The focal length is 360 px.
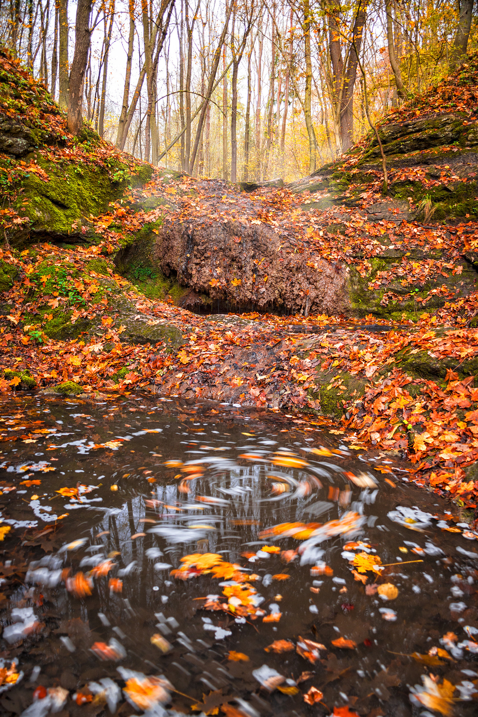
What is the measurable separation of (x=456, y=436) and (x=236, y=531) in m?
2.53

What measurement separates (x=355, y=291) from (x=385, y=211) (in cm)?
302

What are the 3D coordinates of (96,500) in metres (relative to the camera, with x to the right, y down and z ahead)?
(-1.18, 1.17, 2.94)

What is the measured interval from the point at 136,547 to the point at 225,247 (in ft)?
30.3

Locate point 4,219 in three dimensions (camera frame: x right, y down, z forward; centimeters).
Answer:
(-539, -320, 819)

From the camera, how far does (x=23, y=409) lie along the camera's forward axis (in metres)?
5.07

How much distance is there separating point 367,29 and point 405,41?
2.68m

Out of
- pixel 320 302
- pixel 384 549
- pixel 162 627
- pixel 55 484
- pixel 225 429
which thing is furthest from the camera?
pixel 320 302

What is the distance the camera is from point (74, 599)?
1.97 m

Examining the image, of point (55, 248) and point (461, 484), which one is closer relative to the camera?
point (461, 484)

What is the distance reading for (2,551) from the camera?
228 centimetres

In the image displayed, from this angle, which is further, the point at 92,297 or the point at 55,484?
the point at 92,297

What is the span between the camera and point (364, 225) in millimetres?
10586

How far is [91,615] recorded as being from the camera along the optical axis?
1870 mm

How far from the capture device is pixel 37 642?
67.1 inches

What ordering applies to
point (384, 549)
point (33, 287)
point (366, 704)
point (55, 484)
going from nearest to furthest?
1. point (366, 704)
2. point (384, 549)
3. point (55, 484)
4. point (33, 287)

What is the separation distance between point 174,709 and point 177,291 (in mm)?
10328

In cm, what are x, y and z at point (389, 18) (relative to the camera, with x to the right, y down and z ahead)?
(508, -1145, 1196)

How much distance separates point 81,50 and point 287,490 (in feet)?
44.3

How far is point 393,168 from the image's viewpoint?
11617mm

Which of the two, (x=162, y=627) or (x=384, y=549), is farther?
(x=384, y=549)

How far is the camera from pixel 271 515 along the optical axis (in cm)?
288

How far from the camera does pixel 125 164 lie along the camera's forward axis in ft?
40.8
